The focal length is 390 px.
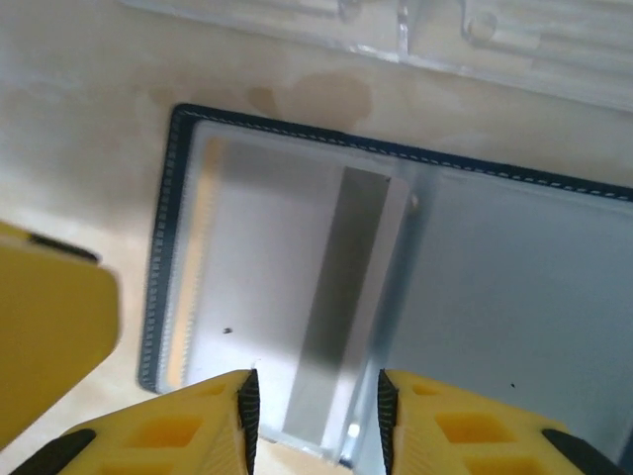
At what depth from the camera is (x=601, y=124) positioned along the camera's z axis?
10.1cm

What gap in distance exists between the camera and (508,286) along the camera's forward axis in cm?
10.9

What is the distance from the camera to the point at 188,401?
74 mm

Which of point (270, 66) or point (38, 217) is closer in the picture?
point (270, 66)

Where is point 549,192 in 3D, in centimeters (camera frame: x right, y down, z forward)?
(6.4, -1.3, 10.5)

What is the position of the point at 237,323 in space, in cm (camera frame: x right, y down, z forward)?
(-2.7, 2.8, 13.4)

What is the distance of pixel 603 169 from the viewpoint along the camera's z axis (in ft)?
0.334

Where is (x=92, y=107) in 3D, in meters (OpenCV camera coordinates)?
(-0.082, -0.049, 0.140)

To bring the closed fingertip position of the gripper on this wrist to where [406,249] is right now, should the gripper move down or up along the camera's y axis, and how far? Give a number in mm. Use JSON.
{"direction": "up", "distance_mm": 33}

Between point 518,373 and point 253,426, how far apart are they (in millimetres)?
76

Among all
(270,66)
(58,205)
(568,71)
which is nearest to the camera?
(568,71)

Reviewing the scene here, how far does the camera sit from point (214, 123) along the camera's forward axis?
128 millimetres

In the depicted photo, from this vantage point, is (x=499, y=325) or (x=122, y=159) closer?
(x=499, y=325)

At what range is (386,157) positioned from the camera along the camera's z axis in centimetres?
11.5

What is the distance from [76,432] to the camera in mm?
63

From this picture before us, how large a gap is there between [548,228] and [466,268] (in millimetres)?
24

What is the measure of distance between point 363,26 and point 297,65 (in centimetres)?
2.2

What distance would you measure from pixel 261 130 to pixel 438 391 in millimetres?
91

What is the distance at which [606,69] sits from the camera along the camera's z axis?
0.099m

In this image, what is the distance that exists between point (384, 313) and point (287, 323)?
0.033 meters

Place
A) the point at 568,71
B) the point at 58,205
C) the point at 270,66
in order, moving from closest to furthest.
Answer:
the point at 568,71 → the point at 270,66 → the point at 58,205

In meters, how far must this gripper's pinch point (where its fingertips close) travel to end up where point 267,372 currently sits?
0.044

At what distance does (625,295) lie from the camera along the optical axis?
102 millimetres

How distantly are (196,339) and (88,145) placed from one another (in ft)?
0.269

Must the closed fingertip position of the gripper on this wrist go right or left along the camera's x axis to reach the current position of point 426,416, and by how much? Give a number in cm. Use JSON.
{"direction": "right", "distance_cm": 1.9}

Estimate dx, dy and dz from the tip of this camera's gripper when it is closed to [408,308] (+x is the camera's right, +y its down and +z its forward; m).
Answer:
(0.027, -0.015, 0.024)

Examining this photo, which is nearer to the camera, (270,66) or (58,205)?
(270,66)
